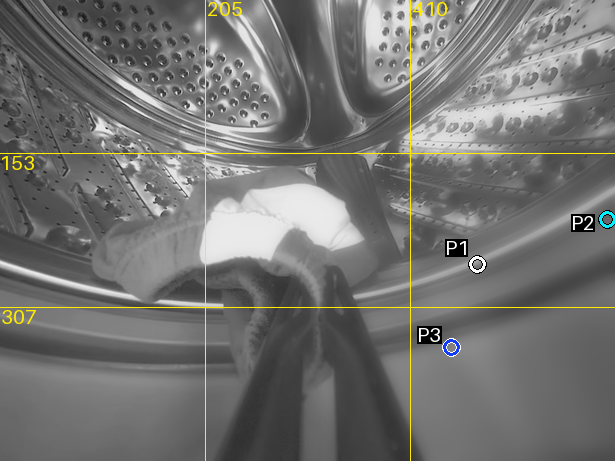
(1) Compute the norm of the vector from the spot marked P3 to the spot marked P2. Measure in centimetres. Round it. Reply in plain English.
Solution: The distance is about 7cm.
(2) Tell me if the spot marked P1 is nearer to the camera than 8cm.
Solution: nope
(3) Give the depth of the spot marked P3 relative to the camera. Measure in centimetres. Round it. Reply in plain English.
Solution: 12cm.
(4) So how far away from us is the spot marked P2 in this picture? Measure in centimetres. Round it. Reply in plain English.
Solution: Roughly 10cm.
